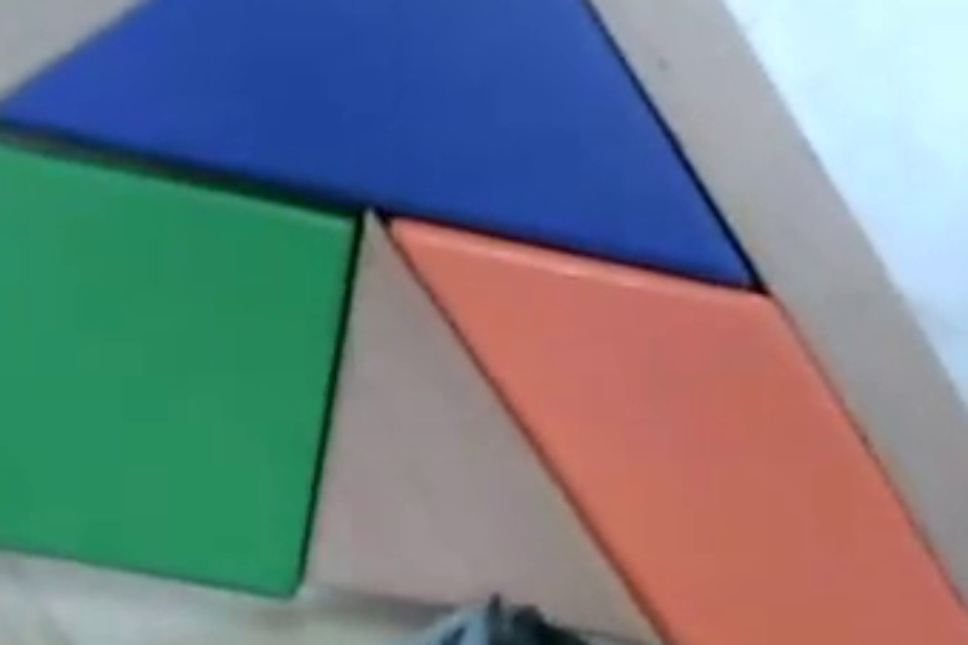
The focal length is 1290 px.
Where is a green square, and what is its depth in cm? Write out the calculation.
Pixel: (127, 395)
Edges: (86, 560), (155, 175)
Size in the image = sqrt((155 - 86)**2 + (560 - 175)**2) = 391 px
Actual size ~ 3.5 cm
Distance = focal length * actual size / size in the image = 1290 * 3.5 / 391 = 11.5 cm
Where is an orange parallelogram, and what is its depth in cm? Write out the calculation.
Pixel: (709, 466)
Edges: (601, 547), (833, 391)
Size in the image = sqrt((833 - 601)**2 + (547 - 391)**2) = 280 px
Actual size ~ 2.5 cm
Distance = focal length * actual size / size in the image = 1290 * 2.5 / 280 = 11.5 cm
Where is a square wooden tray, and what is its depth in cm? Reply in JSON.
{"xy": [938, 449], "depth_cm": 11.8}
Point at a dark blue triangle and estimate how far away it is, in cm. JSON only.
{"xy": [378, 41], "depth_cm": 10.8}
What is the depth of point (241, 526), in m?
0.116
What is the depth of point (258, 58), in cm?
10.8
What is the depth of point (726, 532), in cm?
11.8
